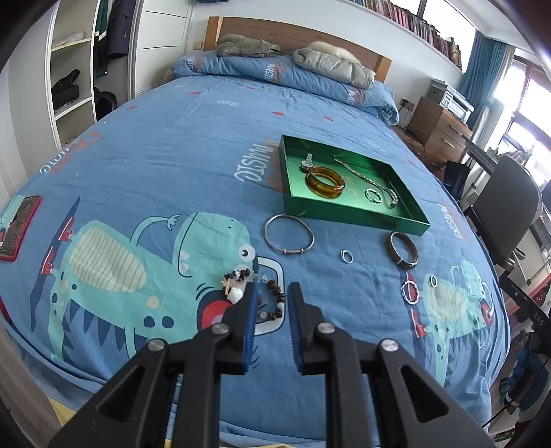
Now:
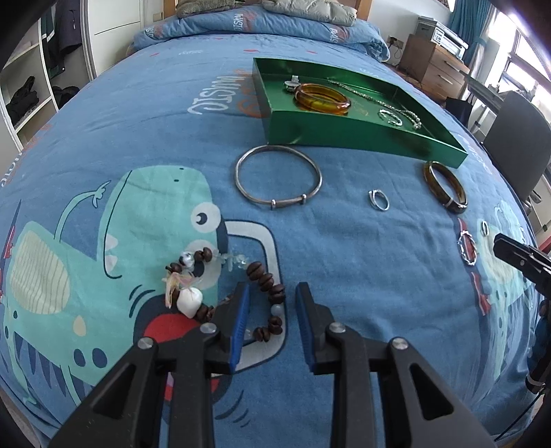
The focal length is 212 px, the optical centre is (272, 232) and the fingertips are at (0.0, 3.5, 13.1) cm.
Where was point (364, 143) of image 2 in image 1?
[346, 219]
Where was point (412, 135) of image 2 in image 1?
[382, 215]
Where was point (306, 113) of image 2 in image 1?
[310, 198]
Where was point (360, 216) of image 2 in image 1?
[332, 265]
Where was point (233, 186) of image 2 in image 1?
[263, 237]
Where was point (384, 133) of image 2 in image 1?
[361, 213]
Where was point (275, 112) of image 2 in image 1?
[292, 197]
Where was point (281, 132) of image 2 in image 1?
[294, 207]
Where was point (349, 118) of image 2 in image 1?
[338, 203]
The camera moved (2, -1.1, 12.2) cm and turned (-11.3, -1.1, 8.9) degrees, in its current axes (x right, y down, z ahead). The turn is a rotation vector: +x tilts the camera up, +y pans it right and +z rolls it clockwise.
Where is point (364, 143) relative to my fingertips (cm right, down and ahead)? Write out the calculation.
In image 1: (346, 219)
Lens distortion: too large to triangulate
Estimated depth ≈ 18.6 cm
Right of the camera ≈ 9.2 cm
Down from the camera ≈ -9.0 cm
Offset = (right, down, depth) - fingertips = (9.2, -9.0, 18.6) - (0.0, 3.5, 13.1) = (9.2, -12.5, 5.5) cm
Between the fingers? no
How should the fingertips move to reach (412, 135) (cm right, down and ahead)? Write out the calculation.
In image 1: (382, 215)
Lens distortion: too large to triangulate
Estimated depth ≈ 17.6 cm
Right of the camera ≈ 15.3 cm
Down from the camera ≈ -10.5 cm
Offset = (right, down, depth) - fingertips = (15.3, -10.5, 17.6) - (0.0, 3.5, 13.1) = (15.3, -14.0, 4.5) cm
Between the fingers? no
